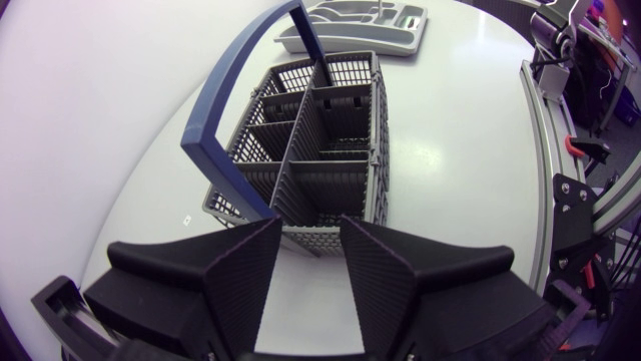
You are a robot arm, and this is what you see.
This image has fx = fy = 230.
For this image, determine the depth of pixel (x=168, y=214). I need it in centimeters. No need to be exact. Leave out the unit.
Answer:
38
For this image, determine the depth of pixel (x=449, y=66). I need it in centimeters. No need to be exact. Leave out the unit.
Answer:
36
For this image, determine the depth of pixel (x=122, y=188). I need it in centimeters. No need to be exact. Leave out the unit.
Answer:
52
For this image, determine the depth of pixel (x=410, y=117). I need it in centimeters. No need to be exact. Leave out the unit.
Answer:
32
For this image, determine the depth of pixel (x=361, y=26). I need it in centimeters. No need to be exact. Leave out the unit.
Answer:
47
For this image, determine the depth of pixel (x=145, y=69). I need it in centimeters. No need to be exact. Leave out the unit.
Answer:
50
